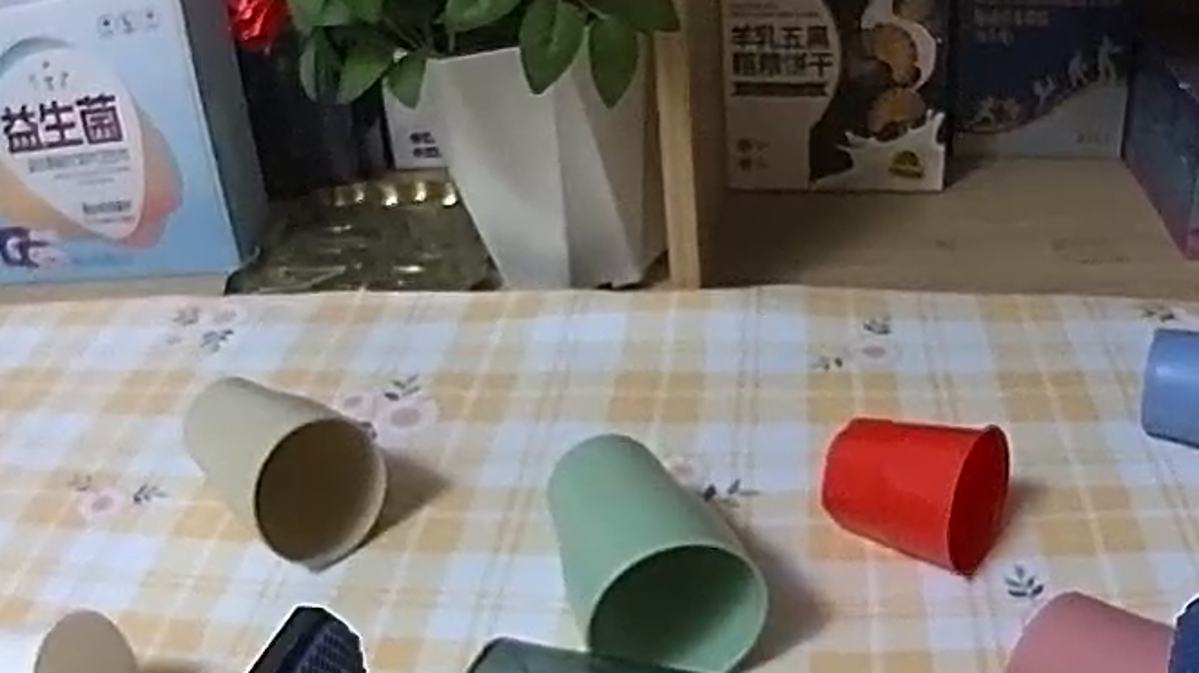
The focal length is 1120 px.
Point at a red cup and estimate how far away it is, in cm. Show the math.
Location: (902, 487)
Endpoints: (823, 489), (1006, 502)
Apparent size = sqrt((1006 - 823)^2 + (502 - 489)^2) = 183 px
Actual size: about 8.1 cm
Distance = focal length * actual size / apparent size = 1120 * 8.1 / 183 = 49.6 cm
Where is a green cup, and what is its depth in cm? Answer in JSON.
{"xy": [690, 601], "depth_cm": 44.3}
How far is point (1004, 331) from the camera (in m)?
0.648
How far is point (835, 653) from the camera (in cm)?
43.8
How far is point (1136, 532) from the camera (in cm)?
49.3
